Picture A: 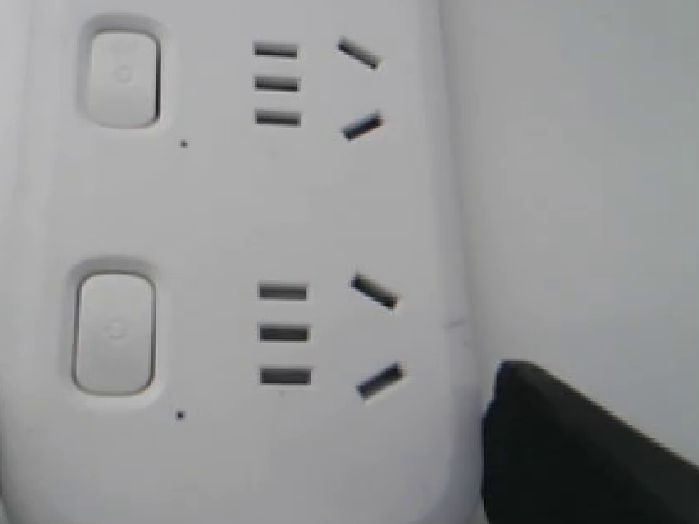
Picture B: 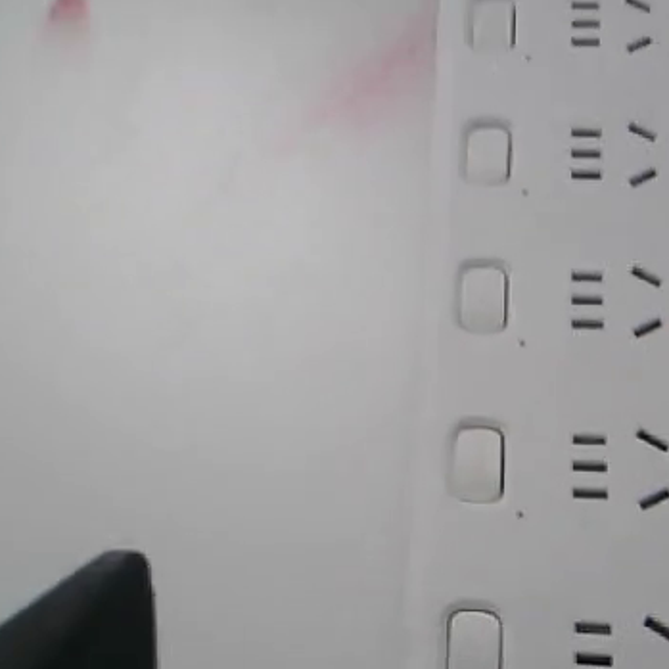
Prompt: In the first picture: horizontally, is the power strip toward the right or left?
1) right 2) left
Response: 2)

